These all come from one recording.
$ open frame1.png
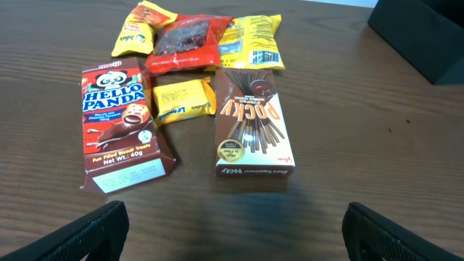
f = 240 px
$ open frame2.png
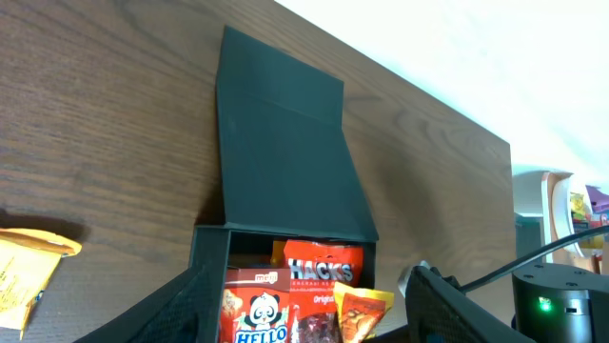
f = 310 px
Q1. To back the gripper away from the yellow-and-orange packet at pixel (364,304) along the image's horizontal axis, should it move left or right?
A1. left

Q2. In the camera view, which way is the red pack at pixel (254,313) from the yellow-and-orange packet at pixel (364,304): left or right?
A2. left

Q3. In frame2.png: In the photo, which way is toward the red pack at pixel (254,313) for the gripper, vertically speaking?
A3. down

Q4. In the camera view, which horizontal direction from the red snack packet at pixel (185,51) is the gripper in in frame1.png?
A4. right

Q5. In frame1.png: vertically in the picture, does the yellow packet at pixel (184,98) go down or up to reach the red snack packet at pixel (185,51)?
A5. up

